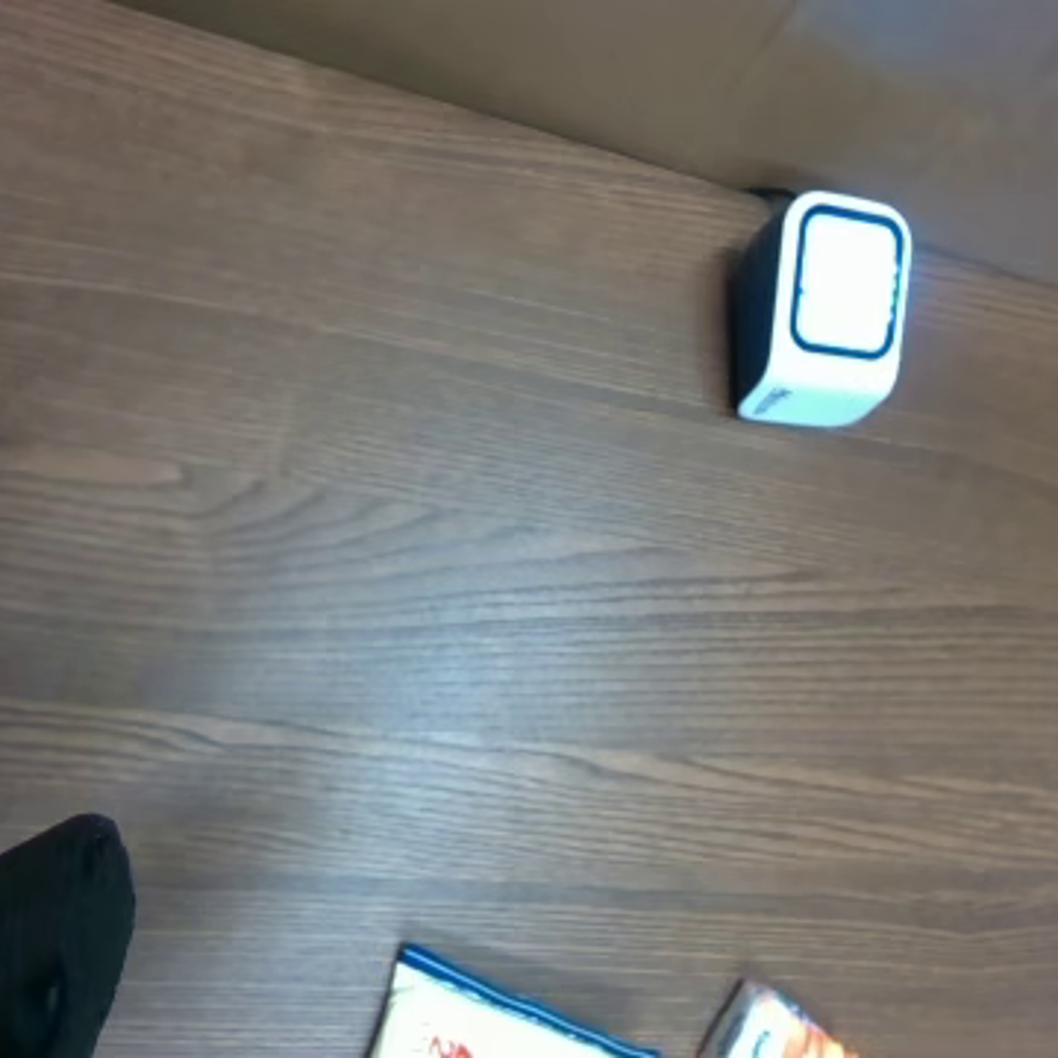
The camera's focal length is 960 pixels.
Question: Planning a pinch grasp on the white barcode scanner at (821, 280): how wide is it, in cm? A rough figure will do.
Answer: It's about 10cm across.

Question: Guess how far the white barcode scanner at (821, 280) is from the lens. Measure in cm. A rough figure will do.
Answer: Somewhere near 55cm.

